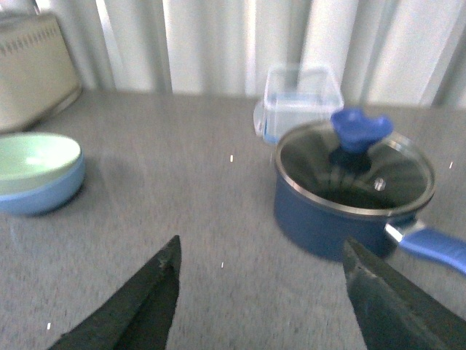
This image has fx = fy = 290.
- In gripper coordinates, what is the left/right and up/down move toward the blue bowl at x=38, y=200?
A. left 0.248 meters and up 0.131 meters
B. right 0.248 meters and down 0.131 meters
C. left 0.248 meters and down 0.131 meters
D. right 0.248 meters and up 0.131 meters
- C. left 0.248 meters and down 0.131 meters
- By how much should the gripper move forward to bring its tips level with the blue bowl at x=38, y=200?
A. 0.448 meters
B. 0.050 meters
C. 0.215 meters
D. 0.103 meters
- C. 0.215 meters
